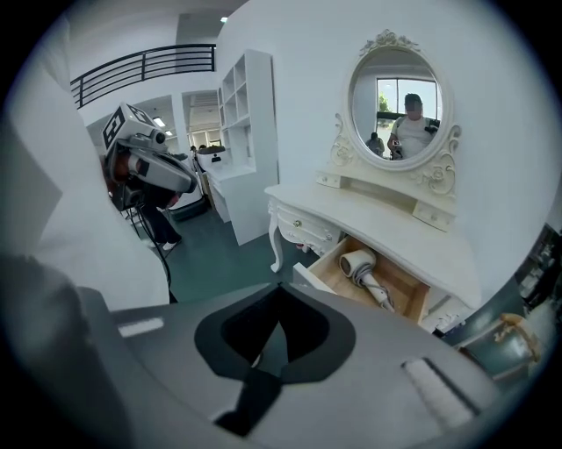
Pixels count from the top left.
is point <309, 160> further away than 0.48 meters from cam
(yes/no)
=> Yes.
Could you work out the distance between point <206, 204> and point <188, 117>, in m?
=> Close to 3.178 meters.
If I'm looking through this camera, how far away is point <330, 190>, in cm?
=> 69.3 centimeters or so.
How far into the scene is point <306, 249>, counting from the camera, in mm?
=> 1348 millimeters from the camera.
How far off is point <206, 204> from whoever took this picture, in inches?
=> It's 90.9 inches away.
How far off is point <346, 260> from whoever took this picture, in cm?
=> Estimated at 39.2 centimeters.
